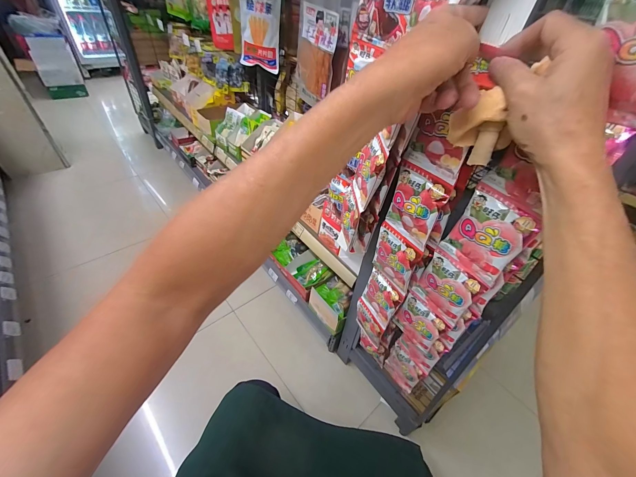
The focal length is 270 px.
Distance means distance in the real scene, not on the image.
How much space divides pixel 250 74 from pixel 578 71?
1351 millimetres

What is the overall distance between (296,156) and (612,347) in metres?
0.266

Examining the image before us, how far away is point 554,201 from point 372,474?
64.3cm

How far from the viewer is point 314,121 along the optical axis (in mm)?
212

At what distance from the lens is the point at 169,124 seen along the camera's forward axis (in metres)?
1.802

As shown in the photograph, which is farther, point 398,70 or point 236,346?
point 236,346

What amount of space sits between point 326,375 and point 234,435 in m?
0.474

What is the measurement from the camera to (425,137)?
36.9 centimetres

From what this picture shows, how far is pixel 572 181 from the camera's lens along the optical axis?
0.220 m

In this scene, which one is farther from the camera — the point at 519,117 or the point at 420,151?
the point at 420,151

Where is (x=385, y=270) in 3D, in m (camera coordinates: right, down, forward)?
(0.125, 0.059, 0.508)

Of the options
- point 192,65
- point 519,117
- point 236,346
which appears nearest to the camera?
point 519,117

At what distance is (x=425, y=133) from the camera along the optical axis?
0.366 m

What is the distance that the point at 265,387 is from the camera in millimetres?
714

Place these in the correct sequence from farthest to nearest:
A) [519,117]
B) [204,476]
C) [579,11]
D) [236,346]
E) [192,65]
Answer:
[192,65] > [236,346] > [204,476] > [579,11] > [519,117]

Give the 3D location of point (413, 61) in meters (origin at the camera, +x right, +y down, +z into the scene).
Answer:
(0.073, -0.134, 0.208)

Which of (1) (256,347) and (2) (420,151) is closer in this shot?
(2) (420,151)

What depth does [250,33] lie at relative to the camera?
926mm

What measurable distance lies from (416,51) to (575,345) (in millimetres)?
255

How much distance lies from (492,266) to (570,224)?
0.156 m

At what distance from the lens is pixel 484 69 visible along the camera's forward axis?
30.2 centimetres

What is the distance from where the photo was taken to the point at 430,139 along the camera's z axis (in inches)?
14.26

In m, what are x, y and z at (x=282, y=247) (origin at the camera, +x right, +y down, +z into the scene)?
(-0.143, 0.038, 1.102)
